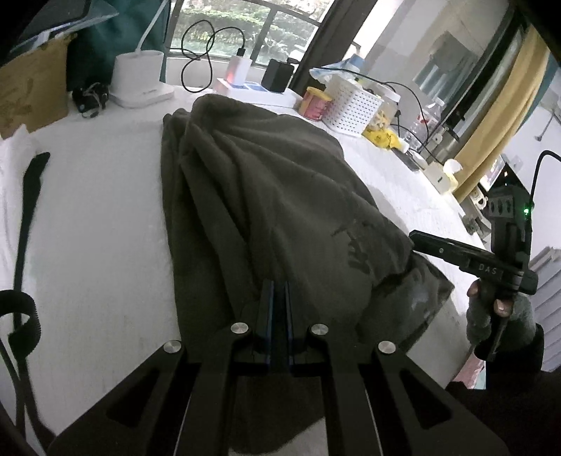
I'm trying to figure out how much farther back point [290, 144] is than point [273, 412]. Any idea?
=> 14.4 cm
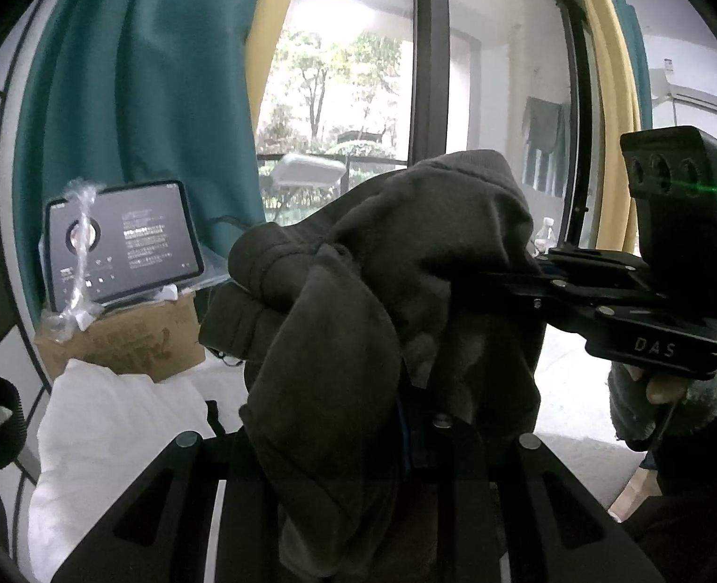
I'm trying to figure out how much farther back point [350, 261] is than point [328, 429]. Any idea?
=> 4.3 cm
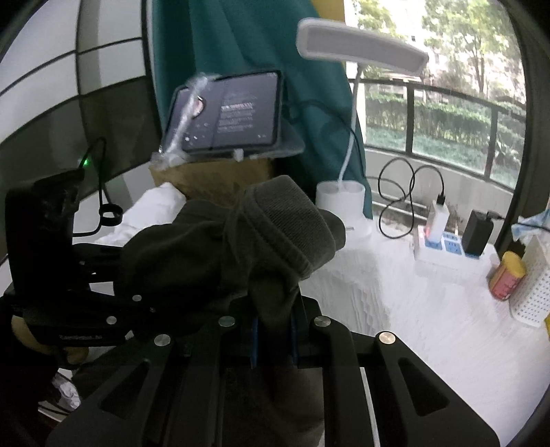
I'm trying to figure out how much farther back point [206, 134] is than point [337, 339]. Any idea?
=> 28.1 cm
